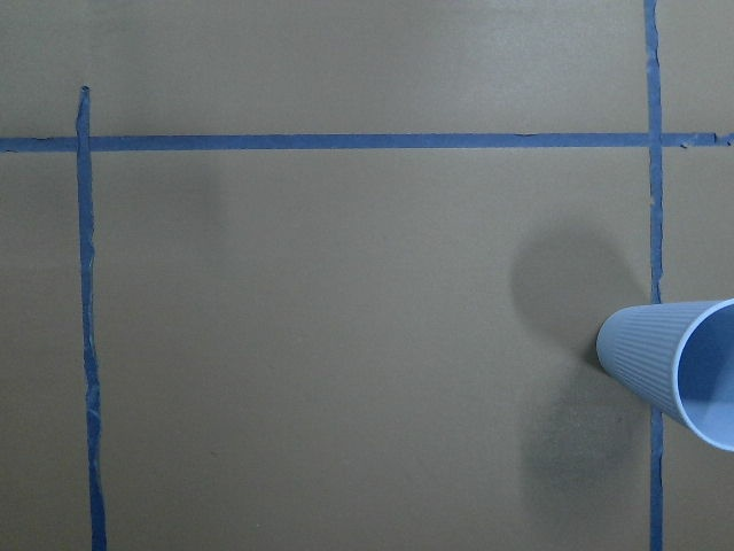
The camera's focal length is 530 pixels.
Prompt: What's the camera depth reading for the spot at pixel (288,393)?
Response: 0.370 m

Prompt: depth from camera for the spot at pixel (210,289)
Response: 0.365 m

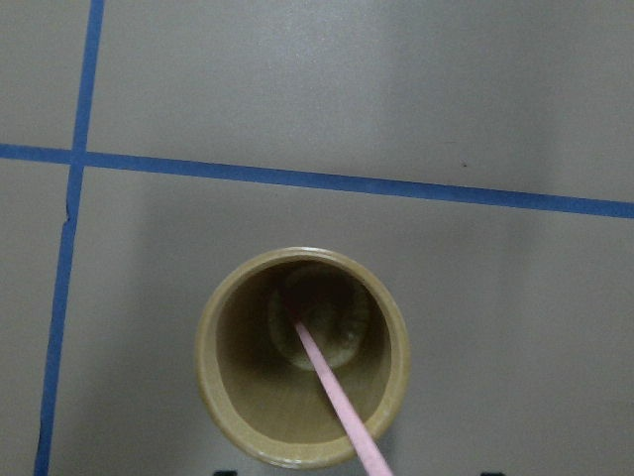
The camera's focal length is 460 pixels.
Prompt: What's the camera depth reading for the spot at pixel (296,336)?
Response: 0.294 m

Prompt: depth from camera for the spot at pixel (205,182)
Response: 0.306 m

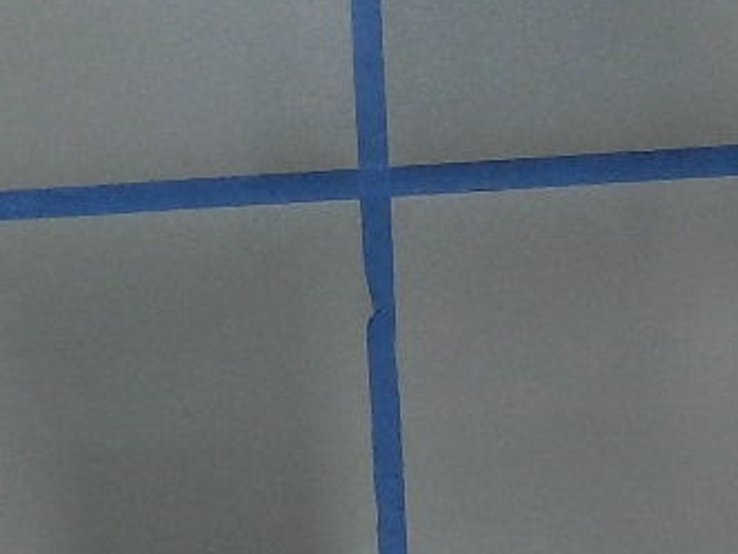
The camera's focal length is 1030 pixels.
Prompt: What's the camera depth reading for the spot at pixel (305,212)?
Response: 0.347 m

Prompt: depth from camera for the spot at pixel (385,47)
Response: 0.346 m

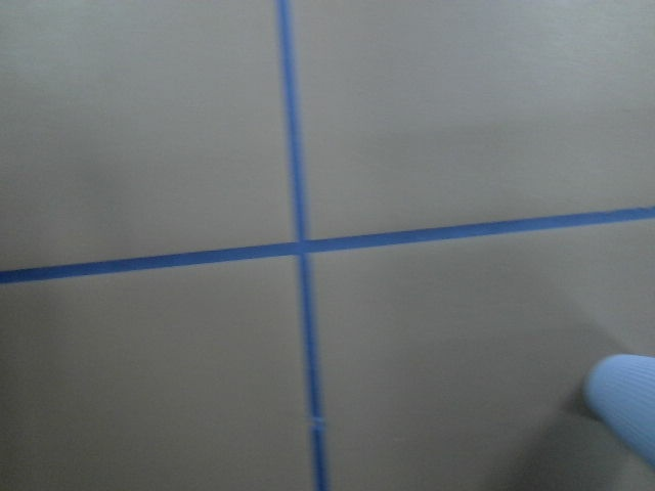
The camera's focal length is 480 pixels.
Prompt: What's the camera depth reading for the spot at pixel (36,114)?
Response: 0.369 m

Prompt: depth from camera for the spot at pixel (135,236)
Response: 0.368 m

